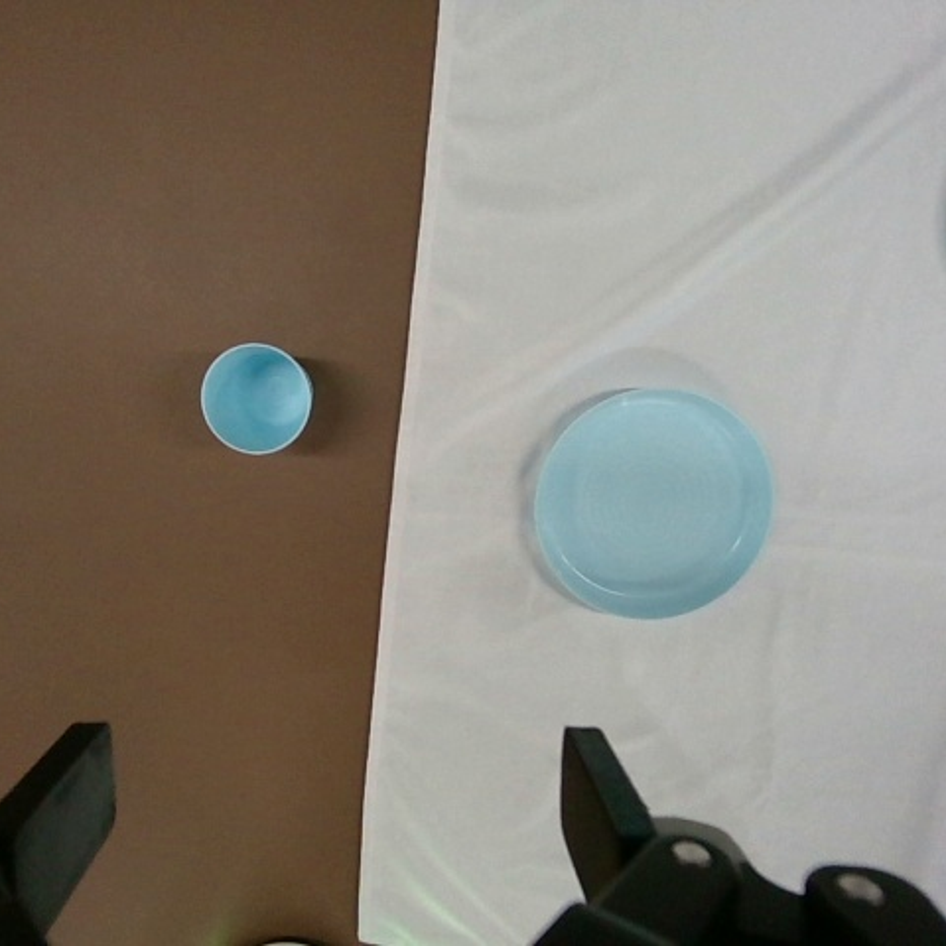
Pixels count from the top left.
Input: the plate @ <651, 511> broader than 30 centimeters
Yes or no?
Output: No
